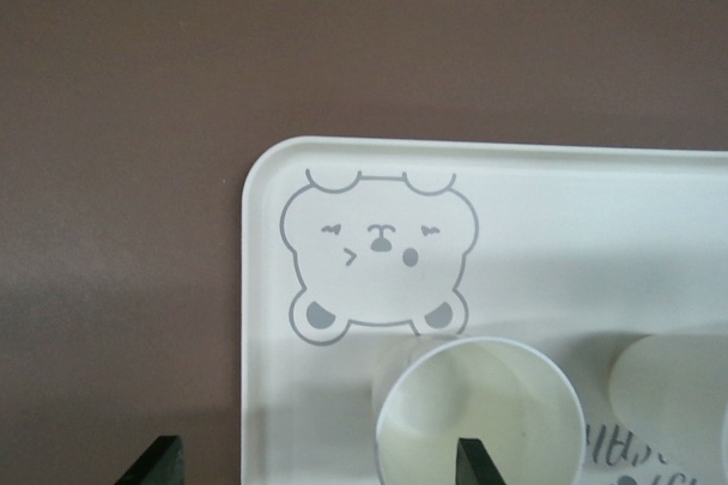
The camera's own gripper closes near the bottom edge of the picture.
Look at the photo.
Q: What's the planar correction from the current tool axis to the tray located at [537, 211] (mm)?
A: Right by 111 mm and up by 95 mm
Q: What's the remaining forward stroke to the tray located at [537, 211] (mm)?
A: 92 mm
